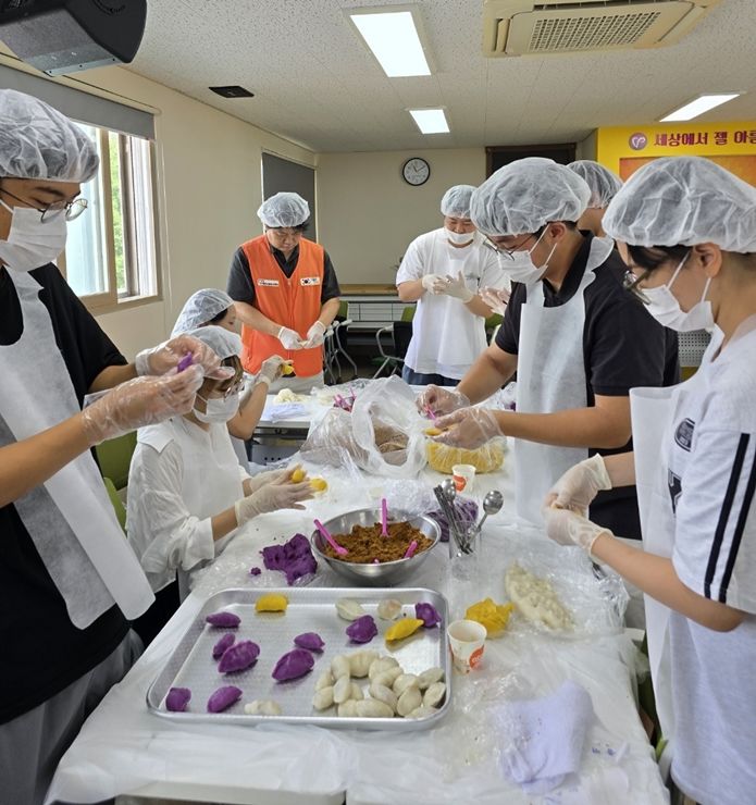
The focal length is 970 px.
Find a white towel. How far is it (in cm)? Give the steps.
Location: (544, 738)
Edges: (515, 781), (579, 685)
Size in pixels = sqrt((579 - 515)**2 + (781 - 685)**2) = 115 px
Physical size ~ 17.6 cm
Depth = focal length * physical size / size in pixels = 970 * 17.6 / 115 = 148.5 cm
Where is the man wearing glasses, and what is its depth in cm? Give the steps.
Location: (555, 341)
Edges: (538, 158), (594, 520)
Size in pixels = sqrt((594 - 538)**2 + (520 - 158)**2) = 366 px
Physical size ~ 80.7 cm
Depth = focal length * physical size / size in pixels = 970 * 80.7 / 366 = 213.9 cm
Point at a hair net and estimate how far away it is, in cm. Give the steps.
Location: (528, 197)
Edges: (470, 210), (586, 185)
Size in pixels = sqrt((586 - 470)**2 + (210 - 185)**2) = 119 px
Physical size ~ 25.9 cm
Depth = focal length * physical size / size in pixels = 970 * 25.9 / 119 = 211.1 cm
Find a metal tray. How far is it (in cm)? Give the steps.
Location: (282, 642)
Edges: (158, 675), (445, 640)
Size in pixels = sqrt((445 - 158)**2 + (675 - 640)**2) = 289 px
Physical size ~ 51.2 cm
Depth = focal length * physical size / size in pixels = 970 * 51.2 / 289 = 171.8 cm
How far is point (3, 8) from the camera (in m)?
1.949
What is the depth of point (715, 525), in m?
1.367
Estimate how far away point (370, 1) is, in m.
3.154
